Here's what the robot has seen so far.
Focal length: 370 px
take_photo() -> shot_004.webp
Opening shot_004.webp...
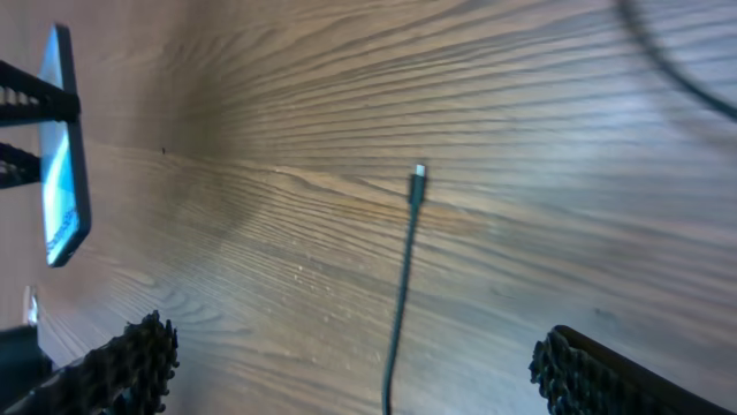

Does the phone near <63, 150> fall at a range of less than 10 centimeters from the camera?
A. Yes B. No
B. No

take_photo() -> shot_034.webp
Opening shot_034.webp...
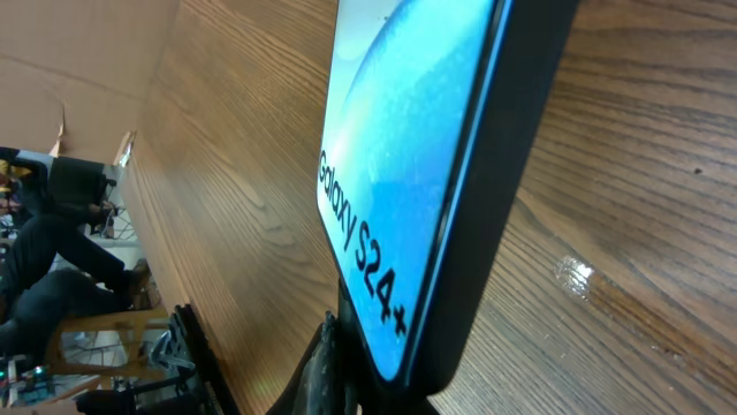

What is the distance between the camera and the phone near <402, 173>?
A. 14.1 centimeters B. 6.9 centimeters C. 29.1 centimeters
B. 6.9 centimeters

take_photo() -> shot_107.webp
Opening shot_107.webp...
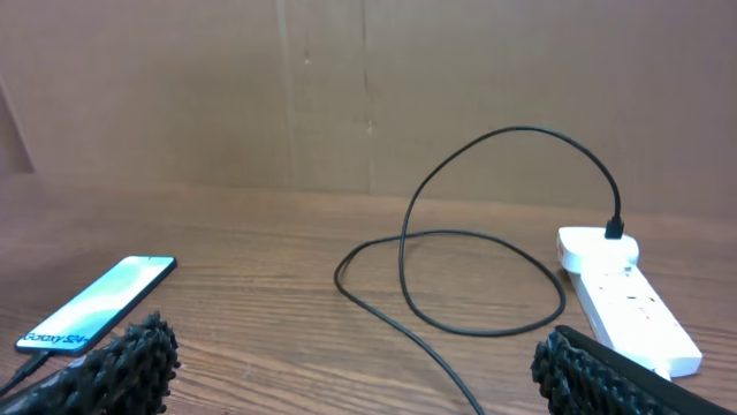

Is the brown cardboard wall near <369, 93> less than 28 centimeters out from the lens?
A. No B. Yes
A. No

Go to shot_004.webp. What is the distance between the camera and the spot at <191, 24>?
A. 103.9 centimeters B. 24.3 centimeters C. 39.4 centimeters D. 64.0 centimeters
C. 39.4 centimeters

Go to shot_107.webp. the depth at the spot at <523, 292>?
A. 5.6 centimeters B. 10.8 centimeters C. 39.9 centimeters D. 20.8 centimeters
C. 39.9 centimeters

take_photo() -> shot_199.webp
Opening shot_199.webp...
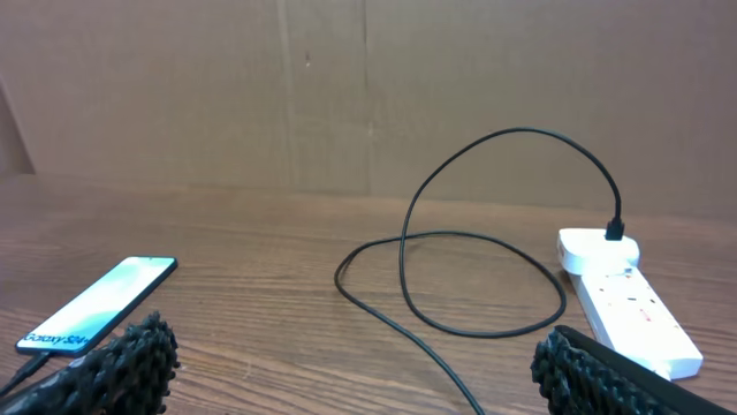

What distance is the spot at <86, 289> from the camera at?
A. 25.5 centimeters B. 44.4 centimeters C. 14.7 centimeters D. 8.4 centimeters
B. 44.4 centimeters

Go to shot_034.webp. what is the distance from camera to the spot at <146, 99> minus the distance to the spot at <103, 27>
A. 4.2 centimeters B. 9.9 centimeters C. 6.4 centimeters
B. 9.9 centimeters

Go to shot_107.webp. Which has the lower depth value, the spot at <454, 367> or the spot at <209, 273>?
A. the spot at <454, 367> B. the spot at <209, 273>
A. the spot at <454, 367>

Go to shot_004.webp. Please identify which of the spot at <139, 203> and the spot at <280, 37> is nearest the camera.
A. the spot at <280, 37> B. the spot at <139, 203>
A. the spot at <280, 37>

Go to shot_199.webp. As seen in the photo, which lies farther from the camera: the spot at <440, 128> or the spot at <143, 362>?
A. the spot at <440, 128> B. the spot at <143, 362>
A. the spot at <440, 128>

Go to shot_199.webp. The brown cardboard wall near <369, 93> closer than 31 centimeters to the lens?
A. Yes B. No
B. No

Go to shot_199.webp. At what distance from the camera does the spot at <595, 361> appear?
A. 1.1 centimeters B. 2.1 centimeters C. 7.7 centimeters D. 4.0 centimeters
C. 7.7 centimeters

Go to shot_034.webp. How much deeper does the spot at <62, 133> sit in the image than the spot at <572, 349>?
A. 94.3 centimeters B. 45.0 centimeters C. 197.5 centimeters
B. 45.0 centimeters

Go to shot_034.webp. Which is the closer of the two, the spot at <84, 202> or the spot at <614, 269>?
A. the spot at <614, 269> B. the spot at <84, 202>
A. the spot at <614, 269>

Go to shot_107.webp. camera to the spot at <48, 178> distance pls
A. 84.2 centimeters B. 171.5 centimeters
A. 84.2 centimeters

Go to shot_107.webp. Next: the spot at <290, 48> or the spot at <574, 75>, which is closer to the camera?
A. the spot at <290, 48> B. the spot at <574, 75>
B. the spot at <574, 75>

